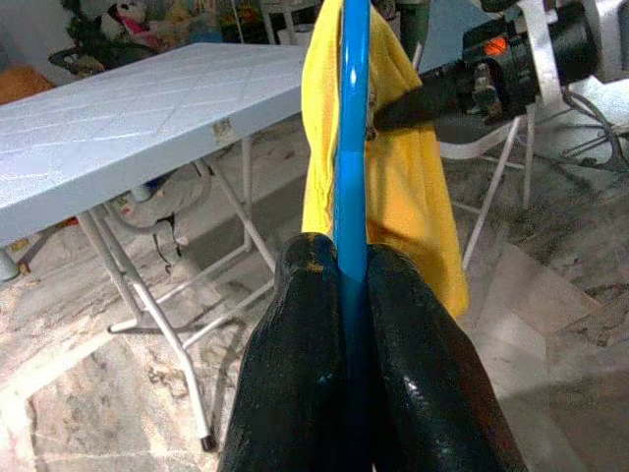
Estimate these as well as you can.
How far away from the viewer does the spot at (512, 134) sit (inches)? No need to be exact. 43 inches.
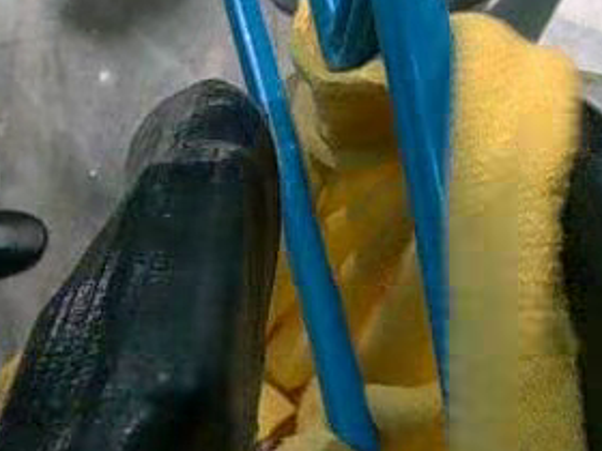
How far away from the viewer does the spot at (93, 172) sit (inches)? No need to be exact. 36 inches.
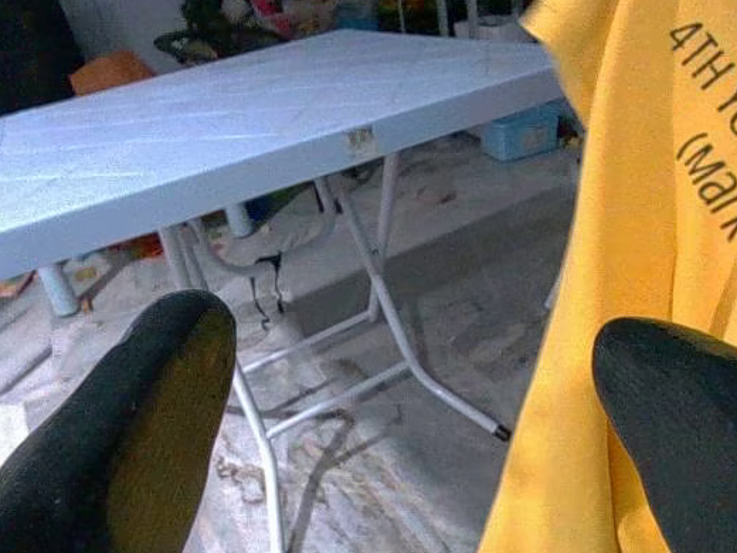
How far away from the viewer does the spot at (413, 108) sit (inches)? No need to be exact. 25 inches.
